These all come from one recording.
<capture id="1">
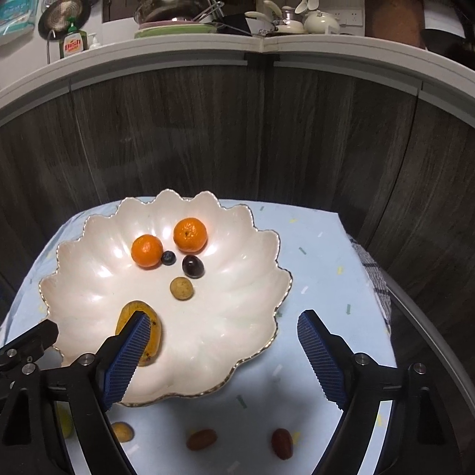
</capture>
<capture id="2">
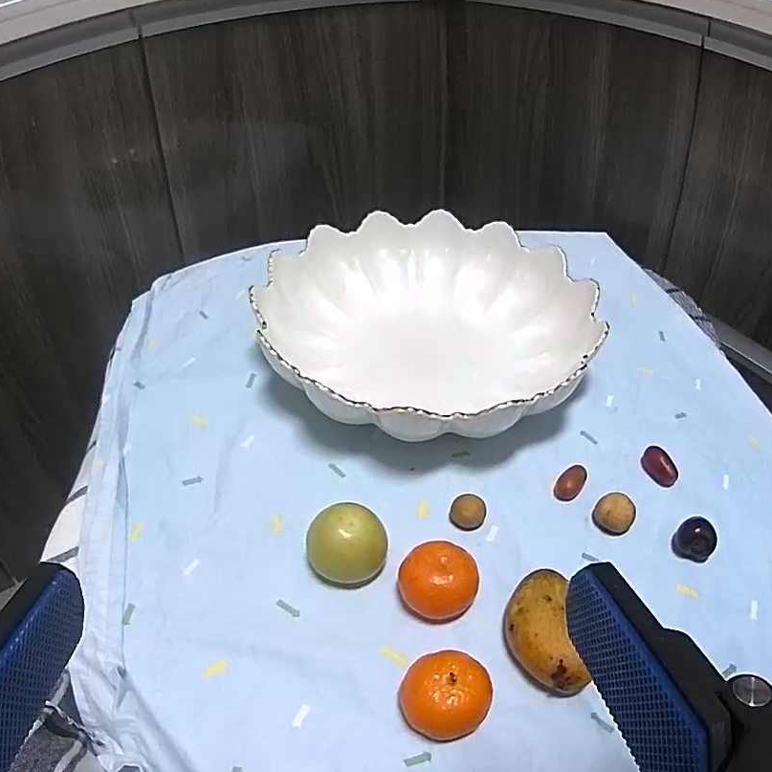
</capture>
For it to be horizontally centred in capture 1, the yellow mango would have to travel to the right.
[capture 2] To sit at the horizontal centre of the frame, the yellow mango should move left.
